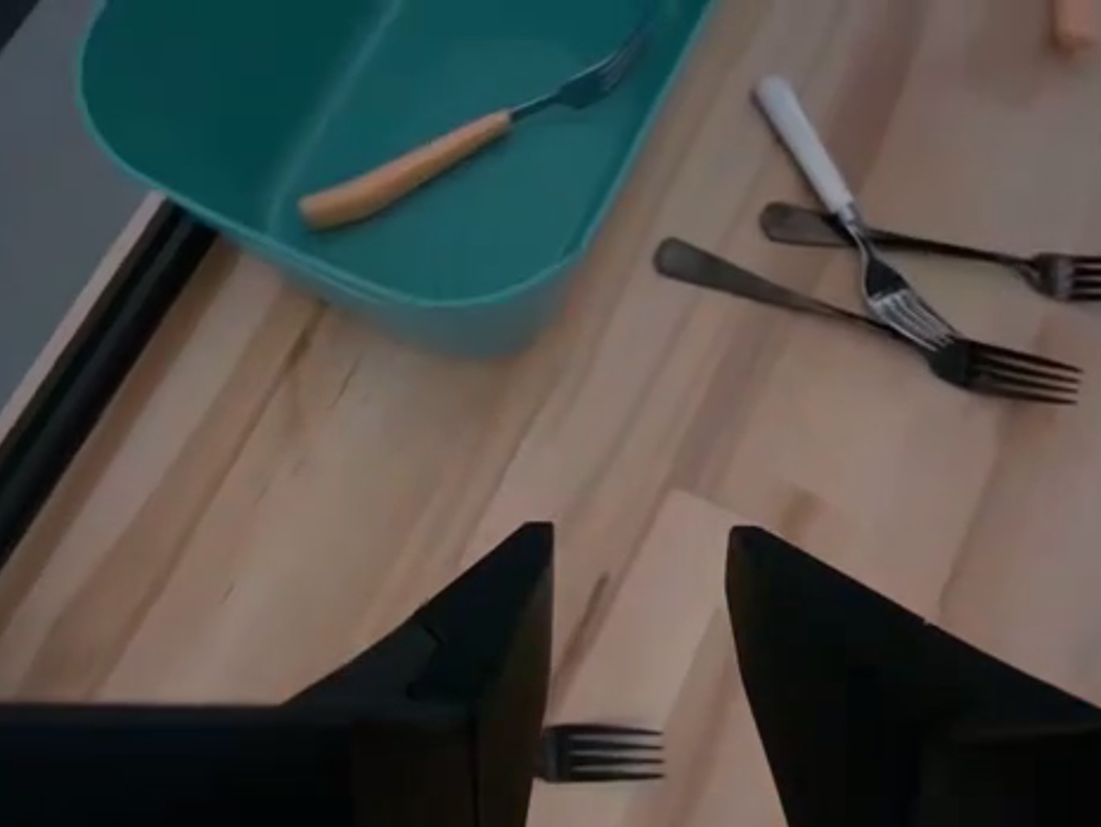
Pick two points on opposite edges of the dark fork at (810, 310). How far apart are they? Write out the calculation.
Real span ≈ 21.8 cm
Edges: (653, 260), (1072, 395)
Apparent span = √((1072 − 653)² + (395 − 260)²) = 440 px
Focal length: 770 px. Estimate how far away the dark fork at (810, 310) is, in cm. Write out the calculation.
Depth = focal length × real span ÷ apparent span = 770 × 21.8 ÷ 440 = 38.1 cm
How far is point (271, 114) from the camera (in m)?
0.355
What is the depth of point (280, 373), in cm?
36.1
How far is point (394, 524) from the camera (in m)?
0.349
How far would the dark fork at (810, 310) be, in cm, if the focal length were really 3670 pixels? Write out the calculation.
Depth = focal length × real span ÷ apparent span = 3670 × 21.8 ÷ 440 = 181.8 cm
